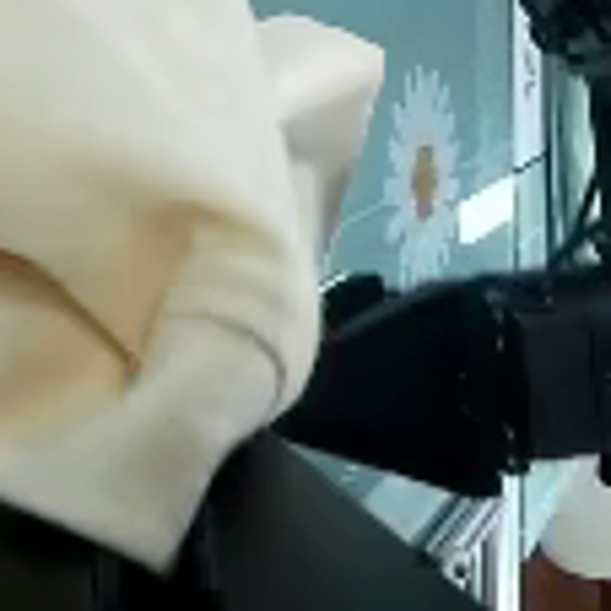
range to point column 337, row 13: 55.3 cm
range to point column 532, row 62: 85.0 cm
range to point column 429, row 521: 67.7 cm
range to point column 370, row 262: 59.8 cm
range to point column 408, row 127: 64.2 cm
range to point column 419, row 72: 65.5 cm
